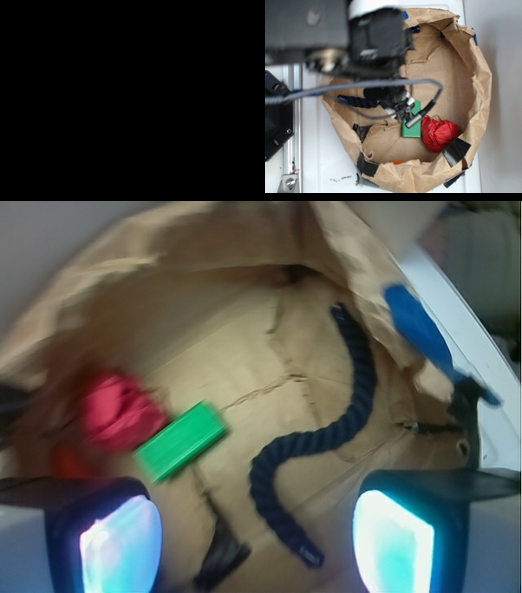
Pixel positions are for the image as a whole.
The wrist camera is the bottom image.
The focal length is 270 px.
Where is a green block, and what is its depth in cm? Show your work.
Position in the image: (180, 441)
Endpoints: (168, 426), (193, 458)
Size in pixels = √((193 − 168)² + (458 − 426)²) = 41 px
Actual size ≈ 3.1 cm
Distance = focal length × actual size ÷ size in pixels = 270 × 3.1 ÷ 41 = 20.4 cm
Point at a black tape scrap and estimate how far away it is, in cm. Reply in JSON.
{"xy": [221, 556], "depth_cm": 19.6}
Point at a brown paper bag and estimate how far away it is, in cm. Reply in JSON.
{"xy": [205, 250], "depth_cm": 16.9}
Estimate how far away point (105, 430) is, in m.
0.177
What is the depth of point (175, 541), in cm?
20.1
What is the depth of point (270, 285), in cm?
23.1
